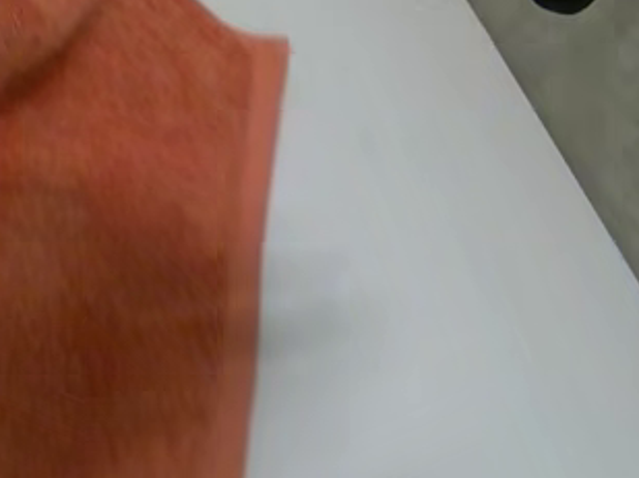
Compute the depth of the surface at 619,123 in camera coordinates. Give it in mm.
around 609 millimeters

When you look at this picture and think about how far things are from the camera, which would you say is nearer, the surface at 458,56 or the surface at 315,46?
the surface at 315,46

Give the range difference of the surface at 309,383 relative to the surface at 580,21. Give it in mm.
around -296 millimeters

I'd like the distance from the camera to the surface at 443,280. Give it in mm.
around 431 millimeters

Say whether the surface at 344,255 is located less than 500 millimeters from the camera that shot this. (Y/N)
Y

